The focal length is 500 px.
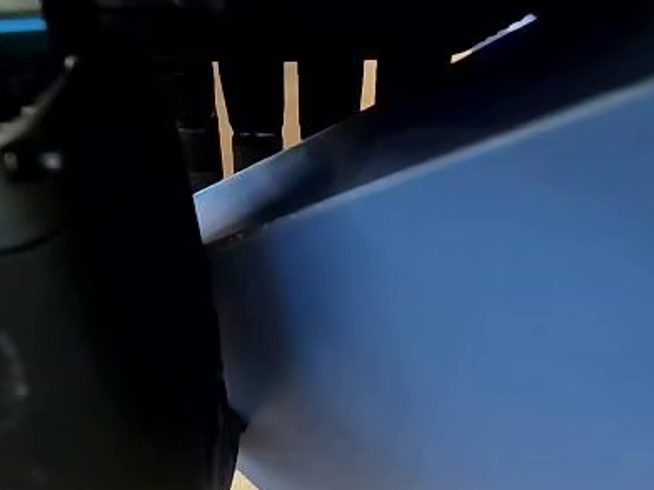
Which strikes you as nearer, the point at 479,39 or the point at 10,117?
the point at 10,117

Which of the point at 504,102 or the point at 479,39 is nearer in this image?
the point at 504,102

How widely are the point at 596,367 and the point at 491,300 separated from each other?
0.013 m

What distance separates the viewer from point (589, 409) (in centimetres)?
6.4

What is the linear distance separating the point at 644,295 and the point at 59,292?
0.058 meters

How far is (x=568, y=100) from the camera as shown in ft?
0.143

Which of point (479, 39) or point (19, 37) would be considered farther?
point (479, 39)

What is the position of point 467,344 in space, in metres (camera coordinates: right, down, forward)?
(0.018, 0.013, 0.068)

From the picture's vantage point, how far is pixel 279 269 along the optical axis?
7.2cm

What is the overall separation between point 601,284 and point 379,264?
23 mm

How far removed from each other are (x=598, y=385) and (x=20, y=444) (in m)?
0.067

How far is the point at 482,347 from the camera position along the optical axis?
67mm

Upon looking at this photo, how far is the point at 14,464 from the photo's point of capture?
6.0cm

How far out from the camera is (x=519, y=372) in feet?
0.217

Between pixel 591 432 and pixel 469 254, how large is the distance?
0.029 metres

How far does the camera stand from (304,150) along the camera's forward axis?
7.8 cm

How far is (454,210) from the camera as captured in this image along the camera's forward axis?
0.182 feet

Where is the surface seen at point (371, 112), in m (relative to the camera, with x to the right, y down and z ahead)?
(0.007, -0.020, 0.074)

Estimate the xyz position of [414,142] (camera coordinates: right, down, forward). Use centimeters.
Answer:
(1.0, -1.2, 5.6)

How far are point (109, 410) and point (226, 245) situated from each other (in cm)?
2.6

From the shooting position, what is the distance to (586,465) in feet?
0.232
